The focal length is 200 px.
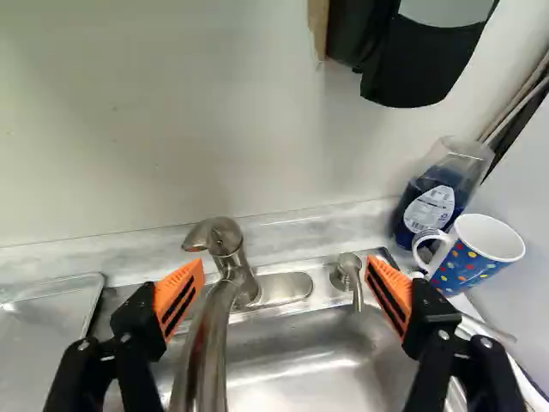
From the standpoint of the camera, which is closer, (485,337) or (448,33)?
(485,337)

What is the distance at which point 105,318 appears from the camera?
1.162 ft

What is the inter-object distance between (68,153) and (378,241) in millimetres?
547

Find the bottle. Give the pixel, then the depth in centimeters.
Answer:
(437,197), 31.5 centimeters

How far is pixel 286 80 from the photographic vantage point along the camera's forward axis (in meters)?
0.241

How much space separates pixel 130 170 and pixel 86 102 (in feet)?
0.300

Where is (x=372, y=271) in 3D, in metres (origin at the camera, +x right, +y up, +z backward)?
(0.073, -0.046, -0.165)

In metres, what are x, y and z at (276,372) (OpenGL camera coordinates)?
(-0.013, -0.351, -0.452)

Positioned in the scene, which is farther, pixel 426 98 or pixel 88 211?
pixel 88 211

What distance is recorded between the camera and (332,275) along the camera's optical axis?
39.8cm

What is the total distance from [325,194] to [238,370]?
1.391 ft

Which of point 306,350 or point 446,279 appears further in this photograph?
point 306,350

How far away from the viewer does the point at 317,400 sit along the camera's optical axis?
1.397ft

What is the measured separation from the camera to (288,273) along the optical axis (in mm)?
405

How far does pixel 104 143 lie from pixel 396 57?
33.4 cm

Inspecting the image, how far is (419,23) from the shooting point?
144mm

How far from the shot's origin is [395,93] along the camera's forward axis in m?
0.179

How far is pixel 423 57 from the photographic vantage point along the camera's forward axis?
16.0 centimetres
